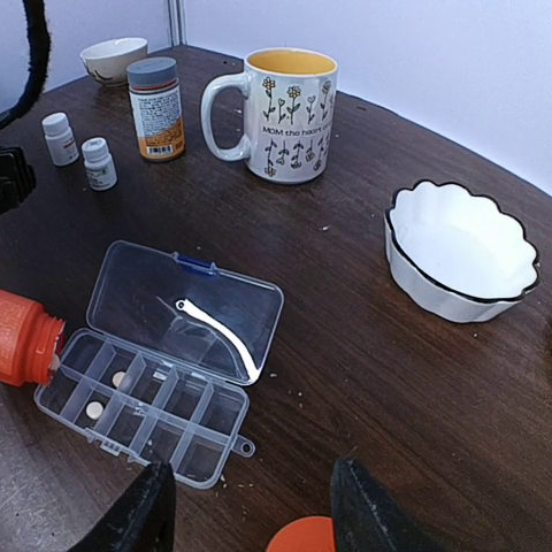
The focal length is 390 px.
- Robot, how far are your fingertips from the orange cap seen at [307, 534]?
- Distance is 12.9 cm.
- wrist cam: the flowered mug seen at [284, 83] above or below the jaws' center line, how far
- Shift 11.3 cm up to line up.
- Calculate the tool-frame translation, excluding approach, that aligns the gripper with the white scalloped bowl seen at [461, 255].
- It's 18.9 cm right and 2.4 cm down in the gripper's frame.
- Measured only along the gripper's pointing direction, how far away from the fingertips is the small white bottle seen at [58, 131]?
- 35.9 cm.
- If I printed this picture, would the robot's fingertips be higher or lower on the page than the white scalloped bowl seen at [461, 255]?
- In the picture, the robot's fingertips appear lower than the white scalloped bowl seen at [461, 255].
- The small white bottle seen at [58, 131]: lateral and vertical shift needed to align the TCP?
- That's 21.7 cm left and 7.9 cm up.
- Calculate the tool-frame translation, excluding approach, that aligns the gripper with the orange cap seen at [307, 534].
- The sideways and vertical offset from the gripper's axis to the orange cap seen at [307, 534] is 3.2 cm right and 11.7 cm down.
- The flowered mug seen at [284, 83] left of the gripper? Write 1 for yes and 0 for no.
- 0
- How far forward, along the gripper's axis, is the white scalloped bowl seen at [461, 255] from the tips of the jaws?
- 23.0 cm.
